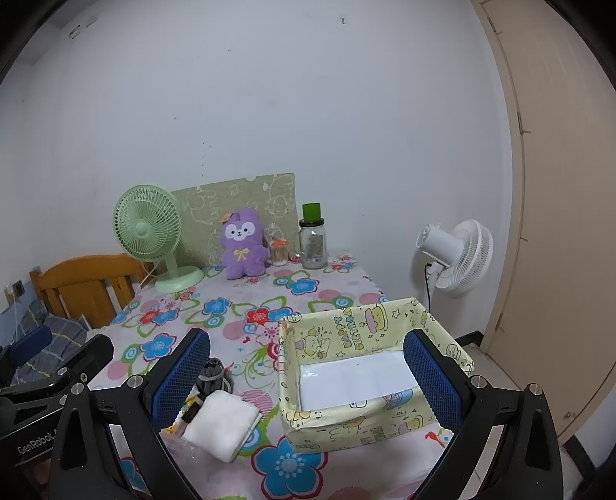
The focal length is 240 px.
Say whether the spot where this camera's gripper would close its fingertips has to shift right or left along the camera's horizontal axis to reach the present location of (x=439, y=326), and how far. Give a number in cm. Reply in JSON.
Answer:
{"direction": "right", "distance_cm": 16.0}

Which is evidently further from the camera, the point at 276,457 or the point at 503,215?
the point at 503,215

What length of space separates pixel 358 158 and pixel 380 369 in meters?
0.668

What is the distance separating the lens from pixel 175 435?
0.216 m

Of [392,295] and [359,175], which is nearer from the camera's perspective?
[359,175]

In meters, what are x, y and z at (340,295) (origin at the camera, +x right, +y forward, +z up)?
(0.081, 0.543, -0.073)

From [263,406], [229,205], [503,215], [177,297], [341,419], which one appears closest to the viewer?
[341,419]

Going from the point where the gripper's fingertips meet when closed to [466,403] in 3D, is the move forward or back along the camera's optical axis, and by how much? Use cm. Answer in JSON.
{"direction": "back", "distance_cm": 7.5}

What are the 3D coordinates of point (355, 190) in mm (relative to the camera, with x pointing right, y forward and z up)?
(168, 773, 249)

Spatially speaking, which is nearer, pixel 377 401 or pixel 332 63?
pixel 377 401

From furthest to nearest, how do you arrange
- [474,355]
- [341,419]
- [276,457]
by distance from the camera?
1. [474,355]
2. [276,457]
3. [341,419]

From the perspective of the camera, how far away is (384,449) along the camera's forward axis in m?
0.196

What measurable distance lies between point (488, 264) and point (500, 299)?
0.643 meters

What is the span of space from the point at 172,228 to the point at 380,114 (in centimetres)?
76.0

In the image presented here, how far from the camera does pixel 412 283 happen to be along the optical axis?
928 millimetres

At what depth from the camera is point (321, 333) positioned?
312 millimetres

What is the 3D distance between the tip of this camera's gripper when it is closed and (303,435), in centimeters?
12.1

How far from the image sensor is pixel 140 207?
490mm

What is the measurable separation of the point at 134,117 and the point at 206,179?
1.342 feet

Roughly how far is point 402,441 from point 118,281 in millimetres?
1025

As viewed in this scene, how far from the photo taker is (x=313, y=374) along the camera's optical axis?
1.023 ft

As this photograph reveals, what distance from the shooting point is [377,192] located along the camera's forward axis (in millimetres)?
782

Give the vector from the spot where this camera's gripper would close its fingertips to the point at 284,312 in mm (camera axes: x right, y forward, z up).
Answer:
(-46, 368, -67)

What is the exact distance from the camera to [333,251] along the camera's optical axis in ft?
2.722

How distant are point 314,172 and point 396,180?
0.983 feet

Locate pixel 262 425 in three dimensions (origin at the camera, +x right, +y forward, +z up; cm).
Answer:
(-5.5, 24.7, -20.4)

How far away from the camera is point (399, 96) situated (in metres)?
0.659
